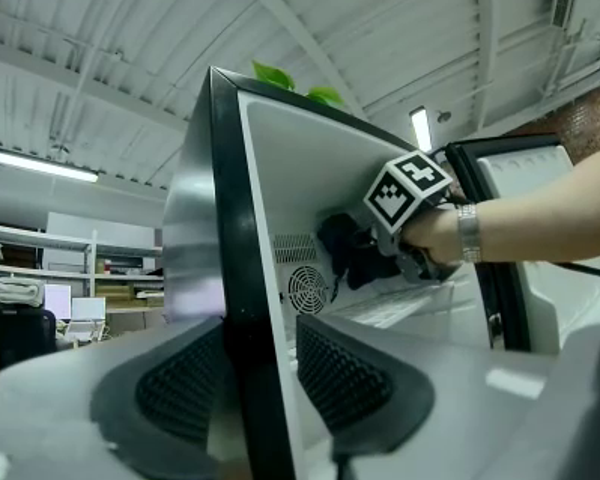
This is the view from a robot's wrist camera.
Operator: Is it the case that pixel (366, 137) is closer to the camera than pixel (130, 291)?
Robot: yes
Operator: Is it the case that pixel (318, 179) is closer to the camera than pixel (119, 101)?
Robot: yes
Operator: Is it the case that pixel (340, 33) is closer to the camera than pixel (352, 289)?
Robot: no
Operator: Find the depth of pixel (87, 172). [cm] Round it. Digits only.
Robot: 183
